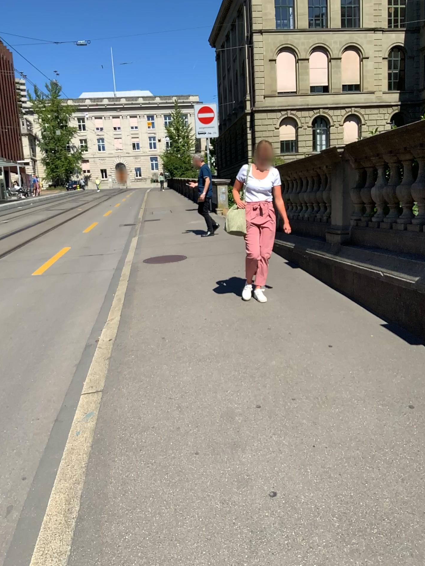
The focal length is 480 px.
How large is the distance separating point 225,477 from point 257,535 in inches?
15.0

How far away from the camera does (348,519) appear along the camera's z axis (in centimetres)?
188

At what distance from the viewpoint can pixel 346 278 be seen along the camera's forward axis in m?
4.86

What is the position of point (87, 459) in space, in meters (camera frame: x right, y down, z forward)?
(-0.64, 0.91, 2.45)

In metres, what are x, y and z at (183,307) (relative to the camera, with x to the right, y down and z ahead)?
(-0.30, 0.26, 4.93)

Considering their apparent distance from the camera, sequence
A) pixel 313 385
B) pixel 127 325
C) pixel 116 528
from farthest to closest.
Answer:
pixel 127 325
pixel 313 385
pixel 116 528

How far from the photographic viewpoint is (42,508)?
2.22 metres

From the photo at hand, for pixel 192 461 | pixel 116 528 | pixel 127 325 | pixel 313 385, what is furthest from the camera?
pixel 127 325

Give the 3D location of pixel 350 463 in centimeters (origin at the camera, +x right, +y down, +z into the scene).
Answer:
(64, 84, 222)

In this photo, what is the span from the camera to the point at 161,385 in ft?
10.5

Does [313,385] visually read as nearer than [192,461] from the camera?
No

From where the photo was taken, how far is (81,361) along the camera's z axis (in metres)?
3.69

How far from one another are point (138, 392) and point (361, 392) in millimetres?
1411

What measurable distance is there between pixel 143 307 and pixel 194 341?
1.17 meters

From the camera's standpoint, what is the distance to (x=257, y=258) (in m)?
4.94

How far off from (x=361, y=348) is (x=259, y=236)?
175cm

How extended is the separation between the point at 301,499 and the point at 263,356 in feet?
5.20

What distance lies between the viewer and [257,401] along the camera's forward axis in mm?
2879

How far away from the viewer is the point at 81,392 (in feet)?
10.6

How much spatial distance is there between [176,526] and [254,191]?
3539 mm

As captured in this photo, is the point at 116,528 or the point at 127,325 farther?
the point at 127,325

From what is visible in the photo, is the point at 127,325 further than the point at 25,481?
Yes

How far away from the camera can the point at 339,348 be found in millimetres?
3588
